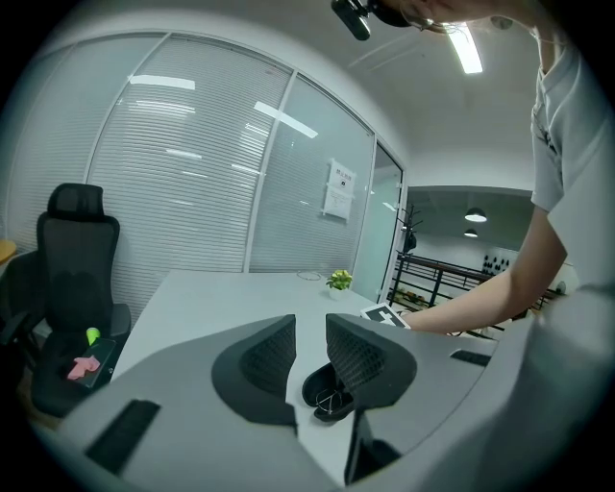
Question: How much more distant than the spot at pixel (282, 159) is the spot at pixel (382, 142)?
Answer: 54.4cm

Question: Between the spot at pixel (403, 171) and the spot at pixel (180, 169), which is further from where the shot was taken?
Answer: The spot at pixel (403, 171)

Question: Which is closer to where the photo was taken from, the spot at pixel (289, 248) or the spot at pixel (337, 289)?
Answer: The spot at pixel (337, 289)

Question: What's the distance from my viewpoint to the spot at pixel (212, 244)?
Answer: 72.8cm

